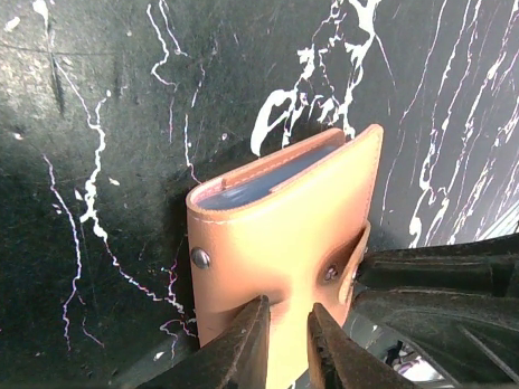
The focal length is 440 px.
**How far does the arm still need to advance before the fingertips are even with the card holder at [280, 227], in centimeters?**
0.5 centimeters more.

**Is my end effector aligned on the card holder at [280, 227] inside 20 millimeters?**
no

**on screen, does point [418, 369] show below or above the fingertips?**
In the picture, point [418, 369] is below the fingertips.

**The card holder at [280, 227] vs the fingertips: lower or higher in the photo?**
In the photo, the card holder at [280, 227] appears higher than the fingertips.

